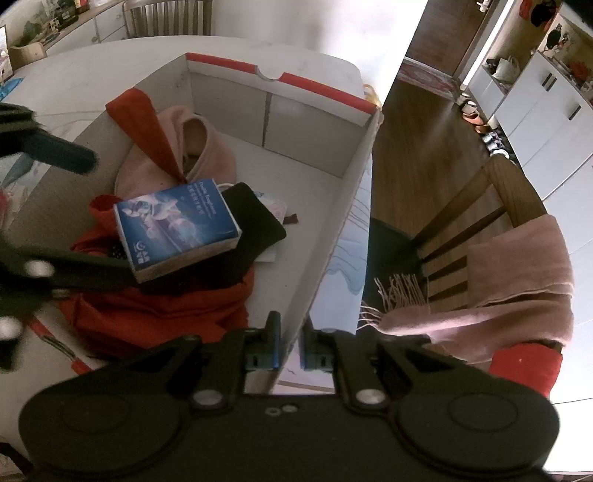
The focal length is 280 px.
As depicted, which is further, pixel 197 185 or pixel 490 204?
pixel 490 204

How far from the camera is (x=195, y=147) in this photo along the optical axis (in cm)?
25.6

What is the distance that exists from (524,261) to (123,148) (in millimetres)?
542

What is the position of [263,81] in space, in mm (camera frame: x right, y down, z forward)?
(-30, -164, 228)

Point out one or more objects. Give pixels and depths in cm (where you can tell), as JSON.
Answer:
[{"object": "wooden chair", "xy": [482, 207]}, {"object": "red cloth", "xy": [159, 307], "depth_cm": 17.0}, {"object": "pack", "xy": [174, 226], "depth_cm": 16.2}, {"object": "pink scarf", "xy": [519, 274], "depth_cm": 32.6}]

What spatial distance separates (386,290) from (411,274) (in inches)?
3.44

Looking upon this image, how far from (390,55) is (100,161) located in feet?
4.16

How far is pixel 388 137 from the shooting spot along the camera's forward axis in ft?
4.97

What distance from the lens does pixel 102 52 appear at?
0.40 m

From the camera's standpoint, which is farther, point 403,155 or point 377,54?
point 403,155

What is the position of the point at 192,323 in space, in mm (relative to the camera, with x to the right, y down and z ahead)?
(-72, 50, 181)

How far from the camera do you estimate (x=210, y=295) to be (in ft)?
0.61

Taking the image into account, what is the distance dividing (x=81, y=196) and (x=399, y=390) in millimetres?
245

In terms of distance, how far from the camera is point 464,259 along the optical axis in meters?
0.51

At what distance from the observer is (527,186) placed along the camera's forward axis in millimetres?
356

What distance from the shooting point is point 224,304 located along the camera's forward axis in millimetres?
197

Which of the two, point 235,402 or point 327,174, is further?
point 327,174

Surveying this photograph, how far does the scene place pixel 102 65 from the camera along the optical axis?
1.227 ft
